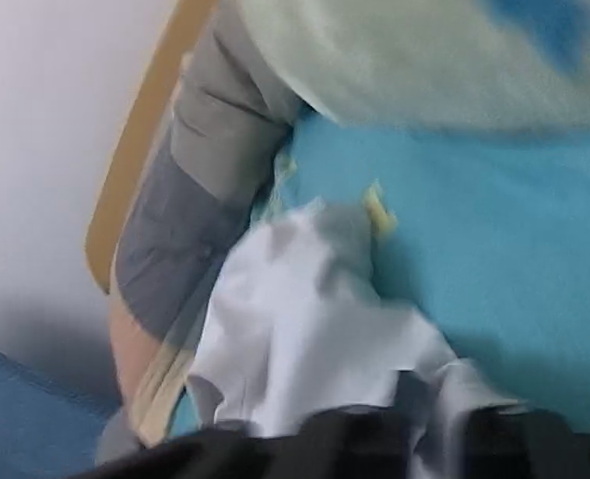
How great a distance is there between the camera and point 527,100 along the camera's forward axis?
0.15 m

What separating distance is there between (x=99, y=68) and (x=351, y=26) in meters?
0.85

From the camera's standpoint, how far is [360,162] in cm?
35.2

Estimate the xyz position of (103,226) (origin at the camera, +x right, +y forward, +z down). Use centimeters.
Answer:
(-32.3, 93.0, -2.2)

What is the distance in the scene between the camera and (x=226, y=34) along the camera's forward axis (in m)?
0.51

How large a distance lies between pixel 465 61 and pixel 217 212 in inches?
16.28

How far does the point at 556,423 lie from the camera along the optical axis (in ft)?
0.28

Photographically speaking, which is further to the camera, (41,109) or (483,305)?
(41,109)

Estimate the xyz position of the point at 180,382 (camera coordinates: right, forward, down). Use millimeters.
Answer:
(-123, 582, 146)

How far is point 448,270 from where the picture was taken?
222 millimetres

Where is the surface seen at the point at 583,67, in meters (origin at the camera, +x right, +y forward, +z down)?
(0.065, 0.118, -0.041)

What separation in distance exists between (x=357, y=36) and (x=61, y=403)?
99.1 cm

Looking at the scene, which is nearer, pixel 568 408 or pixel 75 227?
pixel 568 408

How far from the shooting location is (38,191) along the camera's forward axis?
3.351 feet

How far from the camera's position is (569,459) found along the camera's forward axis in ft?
0.23

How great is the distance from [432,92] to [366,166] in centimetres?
15.9

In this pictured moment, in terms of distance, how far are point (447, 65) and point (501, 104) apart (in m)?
0.02

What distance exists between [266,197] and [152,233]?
13.4cm

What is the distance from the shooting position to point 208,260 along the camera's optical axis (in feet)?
1.84

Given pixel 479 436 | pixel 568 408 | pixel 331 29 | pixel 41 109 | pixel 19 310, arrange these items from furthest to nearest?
pixel 19 310
pixel 41 109
pixel 331 29
pixel 568 408
pixel 479 436

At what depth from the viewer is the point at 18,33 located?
2.876 feet

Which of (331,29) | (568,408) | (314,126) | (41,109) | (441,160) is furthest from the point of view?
(41,109)

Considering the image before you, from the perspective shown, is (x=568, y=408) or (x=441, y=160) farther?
(x=441, y=160)
